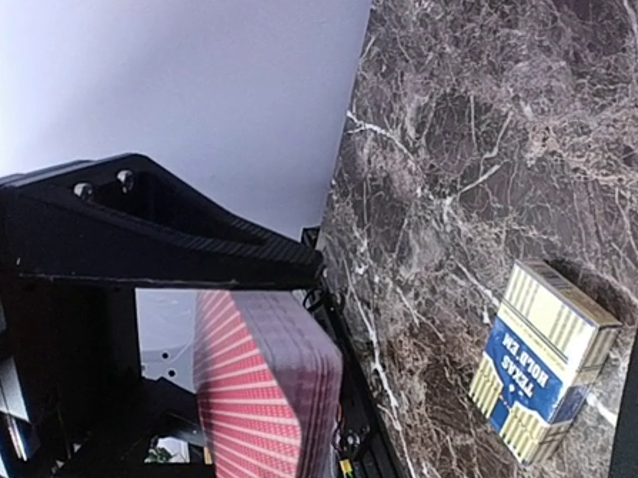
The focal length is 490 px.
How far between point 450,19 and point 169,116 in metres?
0.335

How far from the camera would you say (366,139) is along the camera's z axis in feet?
1.571

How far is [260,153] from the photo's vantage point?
23.21 inches

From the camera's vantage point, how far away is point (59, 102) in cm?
48.3

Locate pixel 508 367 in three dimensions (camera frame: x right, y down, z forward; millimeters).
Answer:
(103, 68, 243)

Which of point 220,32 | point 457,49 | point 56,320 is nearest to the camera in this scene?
point 56,320

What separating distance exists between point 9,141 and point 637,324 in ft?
2.004

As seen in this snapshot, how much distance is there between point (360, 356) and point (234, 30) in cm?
36.9

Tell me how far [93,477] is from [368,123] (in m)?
0.414

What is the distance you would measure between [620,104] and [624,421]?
14.6cm

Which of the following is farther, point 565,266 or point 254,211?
point 254,211

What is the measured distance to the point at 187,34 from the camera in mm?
483

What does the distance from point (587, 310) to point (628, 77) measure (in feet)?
0.363

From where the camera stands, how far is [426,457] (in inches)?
13.73

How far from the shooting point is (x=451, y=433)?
1.051 feet

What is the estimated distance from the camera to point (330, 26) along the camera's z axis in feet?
1.700

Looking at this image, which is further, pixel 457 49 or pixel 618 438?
pixel 457 49

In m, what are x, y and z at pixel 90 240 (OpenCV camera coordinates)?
(-0.052, 0.000, 0.104)

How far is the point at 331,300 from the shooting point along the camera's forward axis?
0.561 m

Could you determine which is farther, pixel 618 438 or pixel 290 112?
pixel 290 112

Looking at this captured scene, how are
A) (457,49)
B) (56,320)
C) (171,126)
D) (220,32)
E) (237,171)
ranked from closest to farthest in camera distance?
(56,320) → (457,49) → (220,32) → (171,126) → (237,171)

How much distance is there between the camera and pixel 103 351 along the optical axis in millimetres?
156

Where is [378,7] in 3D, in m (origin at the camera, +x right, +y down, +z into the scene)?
(0.061, -0.231, 0.450)
